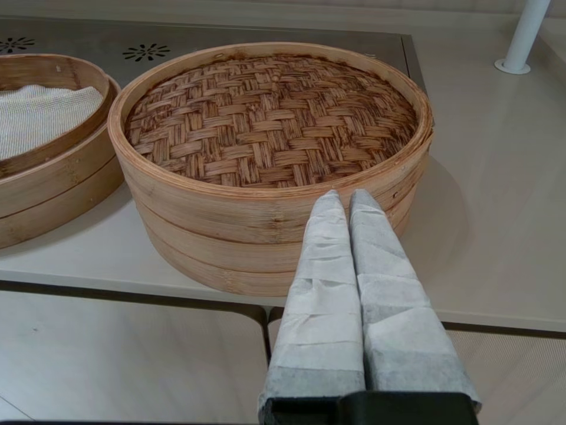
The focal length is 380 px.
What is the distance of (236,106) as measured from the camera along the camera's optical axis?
333 millimetres

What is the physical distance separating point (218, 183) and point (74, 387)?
37.4 centimetres

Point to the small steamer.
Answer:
(8, 147)

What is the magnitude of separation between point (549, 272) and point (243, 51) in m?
0.393

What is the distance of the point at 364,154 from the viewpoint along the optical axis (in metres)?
0.293

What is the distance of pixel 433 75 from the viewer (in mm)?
633

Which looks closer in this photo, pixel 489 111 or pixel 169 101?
pixel 169 101

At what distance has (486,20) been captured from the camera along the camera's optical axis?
2.672 feet

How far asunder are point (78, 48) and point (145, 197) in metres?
0.598

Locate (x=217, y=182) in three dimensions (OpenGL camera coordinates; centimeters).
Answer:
(-4.6, 2.1, -27.3)

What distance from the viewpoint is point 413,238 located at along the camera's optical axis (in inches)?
14.62

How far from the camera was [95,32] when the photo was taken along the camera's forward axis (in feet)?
2.625

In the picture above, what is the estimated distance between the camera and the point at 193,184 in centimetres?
26.2

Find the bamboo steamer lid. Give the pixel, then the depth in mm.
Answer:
(271, 115), 322 mm

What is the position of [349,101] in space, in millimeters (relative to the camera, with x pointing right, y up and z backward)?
(61, 99, -338)

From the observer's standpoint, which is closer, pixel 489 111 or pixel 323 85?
pixel 323 85

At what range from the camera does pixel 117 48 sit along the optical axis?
0.738 meters

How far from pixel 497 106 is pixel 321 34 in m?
0.411

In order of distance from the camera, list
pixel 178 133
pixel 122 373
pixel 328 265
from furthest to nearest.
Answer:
pixel 122 373 > pixel 178 133 > pixel 328 265
